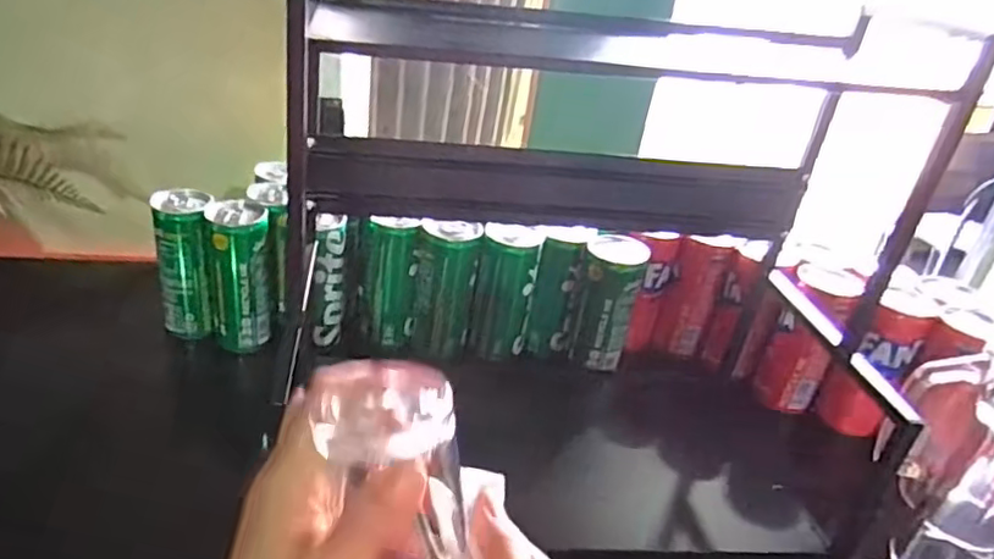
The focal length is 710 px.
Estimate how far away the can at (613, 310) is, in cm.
65.6
